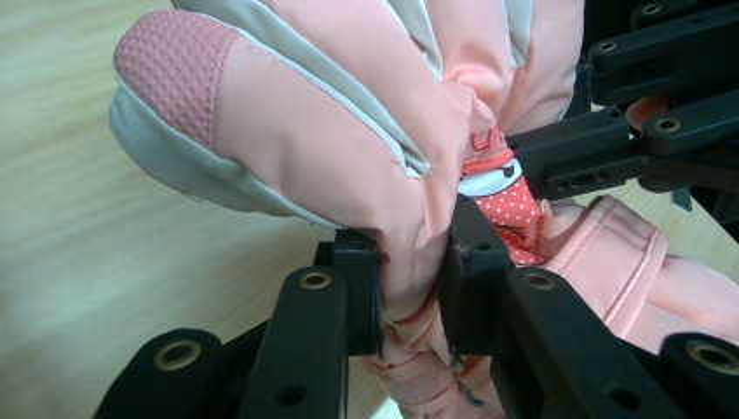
What's the depth to the glove at (417, 254)?
Answer:
8 centimeters
What's the distance to the spot at pixel (436, 154) from the camera position?
Answer:
8 centimeters
What's the as-the-crow-flies distance from the spot at pixel (436, 154) to the glove at (417, 254)?
Answer:
2 centimeters
camera to the spot at pixel (490, 400) distance pls
Answer:
9 centimeters
Find the distance between the spot at pixel (490, 400) and the spot at pixel (302, 381).
Answer:
6 centimeters
